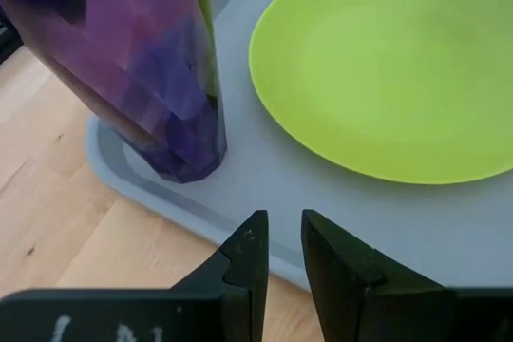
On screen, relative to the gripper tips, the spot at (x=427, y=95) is higher.
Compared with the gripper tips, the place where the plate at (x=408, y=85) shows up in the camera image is higher.
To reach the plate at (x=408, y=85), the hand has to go right.
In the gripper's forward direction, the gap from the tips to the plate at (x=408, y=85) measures 7 inches.
